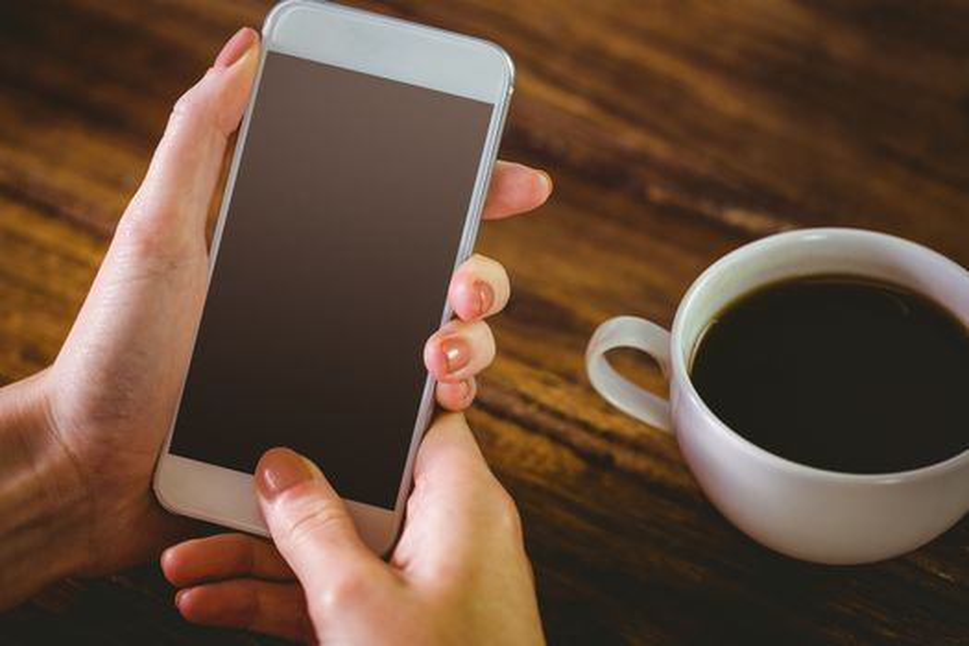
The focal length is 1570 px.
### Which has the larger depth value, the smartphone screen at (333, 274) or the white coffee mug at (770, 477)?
the smartphone screen

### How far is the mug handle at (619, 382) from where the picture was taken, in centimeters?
approximately 41.6cm

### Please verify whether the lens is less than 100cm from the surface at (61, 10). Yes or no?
yes

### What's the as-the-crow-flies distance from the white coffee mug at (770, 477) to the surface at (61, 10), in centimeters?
approximately 31.2cm

